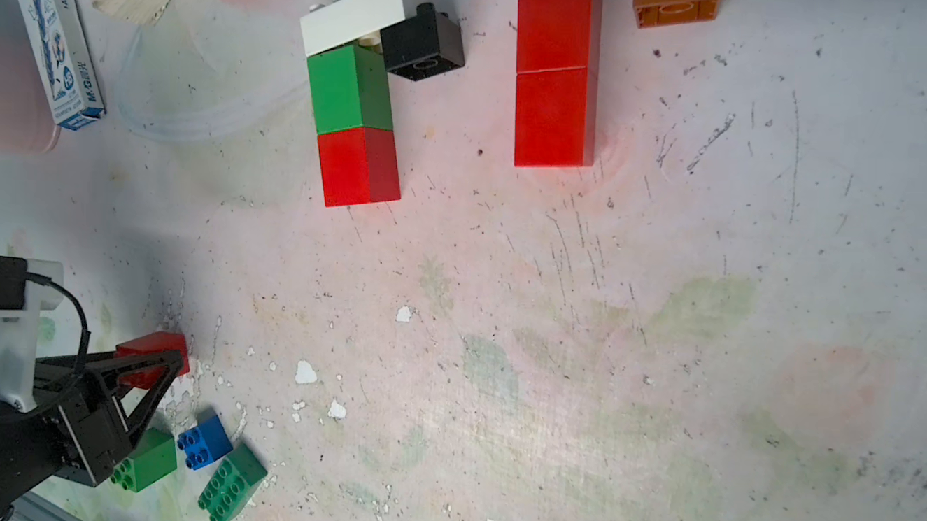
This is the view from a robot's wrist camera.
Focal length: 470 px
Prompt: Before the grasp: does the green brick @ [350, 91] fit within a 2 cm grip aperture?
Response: No.

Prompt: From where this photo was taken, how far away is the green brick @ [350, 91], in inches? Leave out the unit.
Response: 10.1

